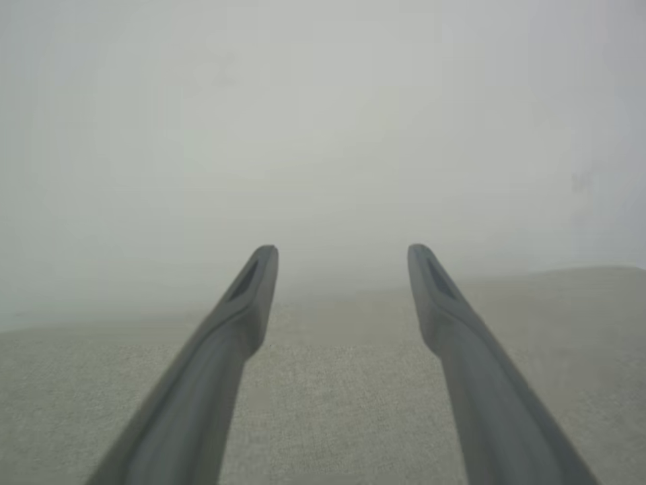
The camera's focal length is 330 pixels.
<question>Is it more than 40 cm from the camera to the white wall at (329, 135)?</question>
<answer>yep</answer>
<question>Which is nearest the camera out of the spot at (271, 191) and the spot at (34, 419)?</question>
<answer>the spot at (34, 419)</answer>
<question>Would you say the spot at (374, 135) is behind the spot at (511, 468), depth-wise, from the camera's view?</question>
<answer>yep</answer>
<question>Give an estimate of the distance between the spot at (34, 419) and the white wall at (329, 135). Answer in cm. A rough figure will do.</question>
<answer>46 cm</answer>
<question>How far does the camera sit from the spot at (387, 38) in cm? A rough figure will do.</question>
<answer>48 cm</answer>
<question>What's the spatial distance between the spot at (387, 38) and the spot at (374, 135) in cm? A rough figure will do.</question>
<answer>14 cm</answer>
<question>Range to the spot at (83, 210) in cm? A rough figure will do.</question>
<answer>50 cm</answer>
